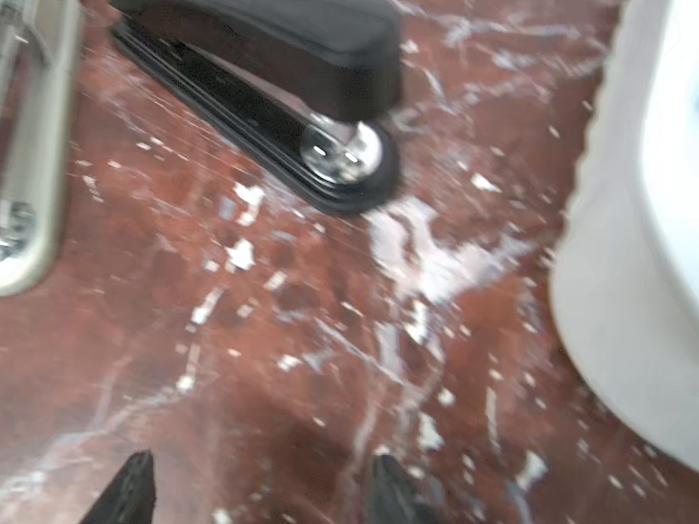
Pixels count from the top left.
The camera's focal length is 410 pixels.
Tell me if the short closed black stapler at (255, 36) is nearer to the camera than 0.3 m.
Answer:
yes
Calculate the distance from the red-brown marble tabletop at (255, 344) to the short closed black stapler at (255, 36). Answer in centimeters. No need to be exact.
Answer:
Just about 9 cm.
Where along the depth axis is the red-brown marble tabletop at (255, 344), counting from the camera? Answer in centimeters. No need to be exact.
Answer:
About 14 cm.
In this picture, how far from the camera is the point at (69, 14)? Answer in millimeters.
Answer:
Close to 181 mm.
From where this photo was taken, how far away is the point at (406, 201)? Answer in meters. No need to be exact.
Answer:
Looks like 0.17 m.
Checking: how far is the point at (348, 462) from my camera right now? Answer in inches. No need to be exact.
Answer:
I'd say 5 in.
